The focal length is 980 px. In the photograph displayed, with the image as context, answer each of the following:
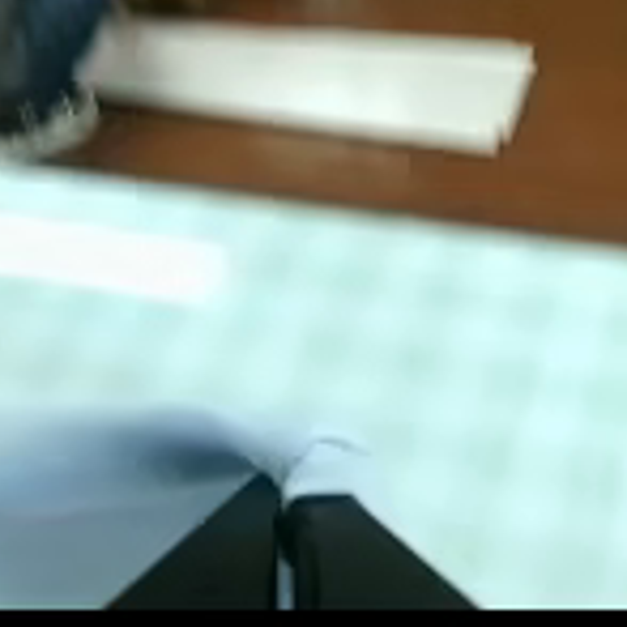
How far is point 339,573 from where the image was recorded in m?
0.14

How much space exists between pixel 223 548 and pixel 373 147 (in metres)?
0.84

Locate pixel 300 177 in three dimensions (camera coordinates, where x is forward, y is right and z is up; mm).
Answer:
(948, -13, 133)

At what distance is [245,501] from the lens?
0.567 feet

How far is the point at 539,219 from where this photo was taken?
86.8 cm

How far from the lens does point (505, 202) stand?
0.89 meters

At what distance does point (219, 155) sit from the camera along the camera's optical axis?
3.218ft

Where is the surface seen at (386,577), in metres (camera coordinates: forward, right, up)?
(0.142, 0.010, -0.038)

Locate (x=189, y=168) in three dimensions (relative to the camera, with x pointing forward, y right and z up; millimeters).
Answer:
(973, -124, 145)

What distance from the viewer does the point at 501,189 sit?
89.7cm

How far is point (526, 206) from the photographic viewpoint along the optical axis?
879mm

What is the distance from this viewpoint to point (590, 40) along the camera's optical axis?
1013 millimetres

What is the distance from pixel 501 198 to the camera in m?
0.89
